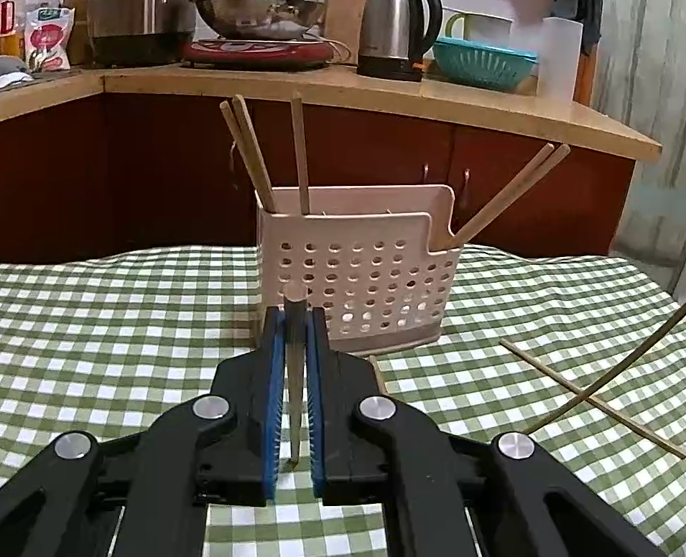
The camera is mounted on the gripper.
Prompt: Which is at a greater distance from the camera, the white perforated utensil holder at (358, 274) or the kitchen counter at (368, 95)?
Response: Given the white perforated utensil holder at (358, 274) and the kitchen counter at (368, 95), the farther one from the lens is the kitchen counter.

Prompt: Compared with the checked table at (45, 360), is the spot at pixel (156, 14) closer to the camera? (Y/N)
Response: N.

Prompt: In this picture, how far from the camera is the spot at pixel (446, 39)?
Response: The distance between the camera and the spot at pixel (446, 39) comes out to 89.2 cm.

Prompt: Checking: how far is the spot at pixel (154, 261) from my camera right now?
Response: In camera coordinates, the spot at pixel (154, 261) has a depth of 52.3 cm.

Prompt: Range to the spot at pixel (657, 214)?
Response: The spot at pixel (657, 214) appears at a camera distance of 145.5 cm.

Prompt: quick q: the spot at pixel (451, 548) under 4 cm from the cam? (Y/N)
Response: N.

